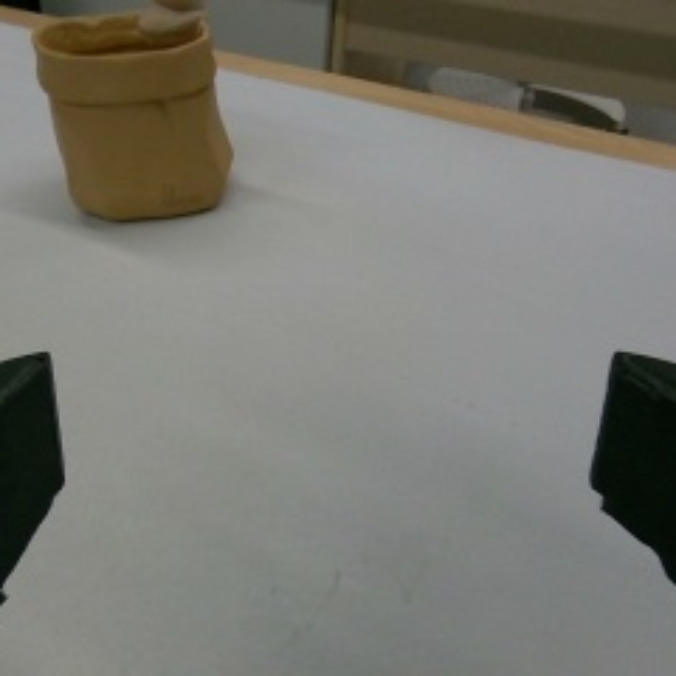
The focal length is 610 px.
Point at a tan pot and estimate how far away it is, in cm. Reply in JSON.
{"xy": [125, 80], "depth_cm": 24.1}
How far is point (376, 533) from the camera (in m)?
0.17
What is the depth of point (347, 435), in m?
0.20
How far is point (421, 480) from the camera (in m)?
0.18
